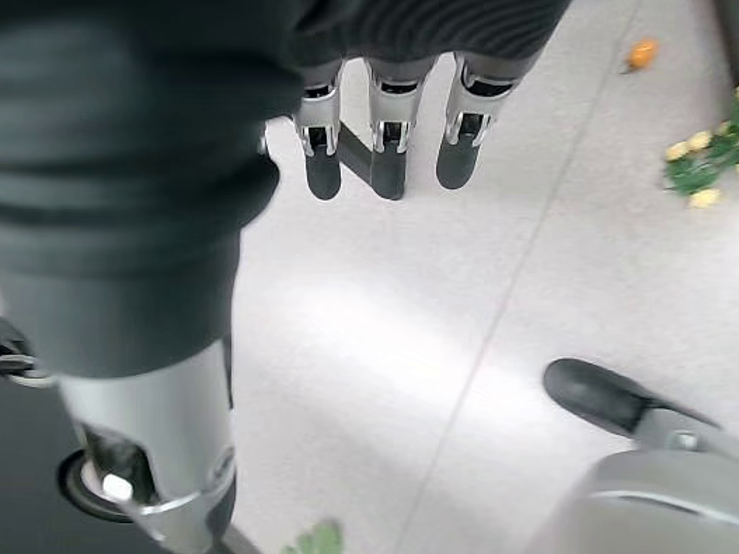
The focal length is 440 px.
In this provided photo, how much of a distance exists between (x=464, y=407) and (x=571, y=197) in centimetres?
33.2

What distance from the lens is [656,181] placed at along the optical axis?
60.0cm

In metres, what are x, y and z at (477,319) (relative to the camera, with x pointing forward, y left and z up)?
(0.678, -0.160, -0.064)

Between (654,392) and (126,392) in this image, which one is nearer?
(126,392)

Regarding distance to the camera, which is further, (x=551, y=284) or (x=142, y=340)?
(x=551, y=284)

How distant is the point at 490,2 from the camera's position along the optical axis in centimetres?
8.5

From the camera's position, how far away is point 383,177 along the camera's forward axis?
0.682 ft

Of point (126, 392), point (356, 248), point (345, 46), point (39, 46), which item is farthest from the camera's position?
point (356, 248)

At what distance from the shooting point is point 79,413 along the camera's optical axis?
2.54 inches

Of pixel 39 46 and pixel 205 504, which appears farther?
pixel 205 504

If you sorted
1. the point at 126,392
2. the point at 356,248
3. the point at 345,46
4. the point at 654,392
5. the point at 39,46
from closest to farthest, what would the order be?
the point at 39,46, the point at 126,392, the point at 345,46, the point at 654,392, the point at 356,248

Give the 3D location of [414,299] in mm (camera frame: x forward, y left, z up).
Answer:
(731, -72, -37)

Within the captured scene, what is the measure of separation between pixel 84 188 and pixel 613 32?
0.769 m

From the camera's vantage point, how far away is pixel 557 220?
0.651 metres

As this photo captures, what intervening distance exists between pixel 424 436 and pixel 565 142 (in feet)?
1.549

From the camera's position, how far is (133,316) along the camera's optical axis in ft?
0.190

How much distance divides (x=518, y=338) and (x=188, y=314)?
638 mm

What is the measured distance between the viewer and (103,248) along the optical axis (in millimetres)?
53

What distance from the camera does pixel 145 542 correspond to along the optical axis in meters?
0.671

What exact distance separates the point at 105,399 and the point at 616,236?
2.170 feet

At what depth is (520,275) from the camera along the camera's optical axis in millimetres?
662

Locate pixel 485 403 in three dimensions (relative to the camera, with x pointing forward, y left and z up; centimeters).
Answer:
(65.1, -16.7, -18.3)

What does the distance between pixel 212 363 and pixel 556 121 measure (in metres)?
0.705
